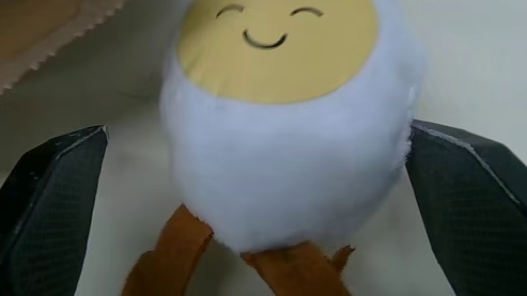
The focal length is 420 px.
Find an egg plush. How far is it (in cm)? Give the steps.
Pixel: (285, 93)
Edge pixels: (167, 131), (404, 158)
Size in the image = √((404 − 167)² + (158 − 131)²) = 239 px
True size ≈ 5.3 cm
Depth = focal length × true size / size in the image = 420 × 5.3 / 239 = 9.3 cm
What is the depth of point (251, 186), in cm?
8.4
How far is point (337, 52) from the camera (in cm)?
9.9
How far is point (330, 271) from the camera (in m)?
0.082
